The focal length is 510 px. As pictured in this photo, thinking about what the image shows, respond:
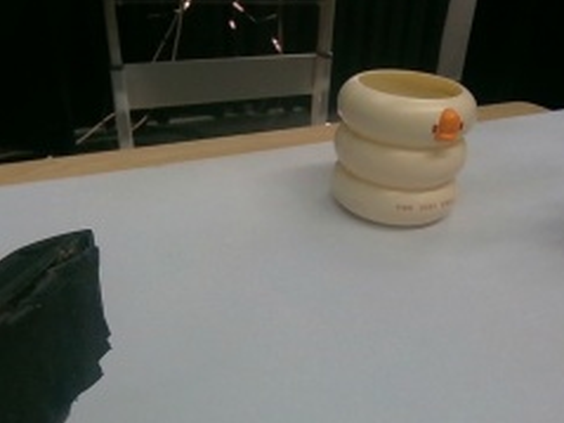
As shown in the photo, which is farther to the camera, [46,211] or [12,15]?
[12,15]

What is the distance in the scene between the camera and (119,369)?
0.842 ft

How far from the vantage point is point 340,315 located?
0.983 ft

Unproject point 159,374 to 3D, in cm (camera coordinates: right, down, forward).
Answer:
(-6.1, 8.1, 25.4)

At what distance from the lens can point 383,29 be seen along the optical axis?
2.26 meters

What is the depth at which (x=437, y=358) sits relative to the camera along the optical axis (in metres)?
0.27

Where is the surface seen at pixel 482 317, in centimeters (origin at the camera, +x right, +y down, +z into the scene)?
(12.1, 6.4, 30.1)

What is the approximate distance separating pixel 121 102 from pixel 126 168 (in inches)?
51.16

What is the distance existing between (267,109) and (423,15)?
813 millimetres

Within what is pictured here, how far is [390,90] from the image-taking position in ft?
1.37

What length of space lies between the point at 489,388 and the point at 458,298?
0.07 m

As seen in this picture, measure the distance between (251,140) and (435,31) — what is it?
203.4 centimetres

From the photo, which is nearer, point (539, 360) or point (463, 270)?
point (539, 360)

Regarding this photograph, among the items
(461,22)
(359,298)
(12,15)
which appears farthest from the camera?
(461,22)

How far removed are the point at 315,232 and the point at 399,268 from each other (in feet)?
0.23

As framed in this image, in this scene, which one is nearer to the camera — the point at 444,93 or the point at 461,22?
the point at 444,93

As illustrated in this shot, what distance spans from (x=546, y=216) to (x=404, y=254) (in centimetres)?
14.9

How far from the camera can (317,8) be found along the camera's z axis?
201.1cm

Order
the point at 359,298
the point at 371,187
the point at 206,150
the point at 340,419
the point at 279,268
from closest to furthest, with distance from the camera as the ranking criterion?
the point at 340,419 → the point at 359,298 → the point at 279,268 → the point at 371,187 → the point at 206,150

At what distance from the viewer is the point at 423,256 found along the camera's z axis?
357 mm

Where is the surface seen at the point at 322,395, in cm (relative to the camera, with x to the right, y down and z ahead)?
(2.0, 9.0, 24.6)

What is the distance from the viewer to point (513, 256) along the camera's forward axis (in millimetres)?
362

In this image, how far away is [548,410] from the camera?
240mm
